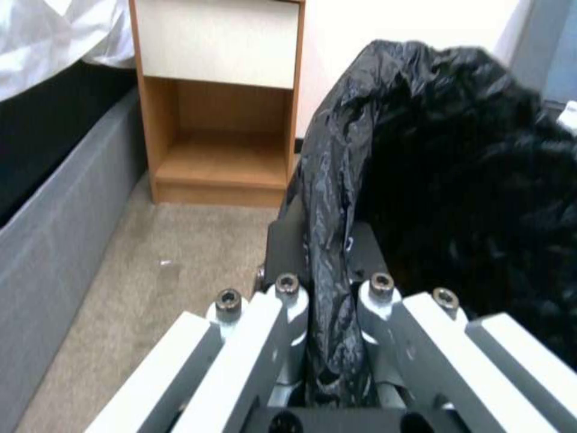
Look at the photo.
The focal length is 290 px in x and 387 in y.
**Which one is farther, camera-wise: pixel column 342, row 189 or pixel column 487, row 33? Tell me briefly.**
Pixel column 487, row 33 is the more distant one.

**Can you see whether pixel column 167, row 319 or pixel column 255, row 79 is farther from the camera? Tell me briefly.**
The more distant is pixel column 255, row 79.

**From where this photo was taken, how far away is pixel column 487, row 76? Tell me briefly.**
The camera is 154 millimetres from pixel column 487, row 76.

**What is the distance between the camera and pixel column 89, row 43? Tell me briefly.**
It's 502 millimetres away.

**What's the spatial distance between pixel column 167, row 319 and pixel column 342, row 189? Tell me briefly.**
Around 574 millimetres, point to point.

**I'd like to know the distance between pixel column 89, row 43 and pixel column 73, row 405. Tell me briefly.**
Close to 453 millimetres.

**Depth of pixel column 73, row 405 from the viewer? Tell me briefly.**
I'd say 470 millimetres.

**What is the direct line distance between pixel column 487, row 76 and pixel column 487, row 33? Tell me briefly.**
Somewhere around 1116 millimetres.

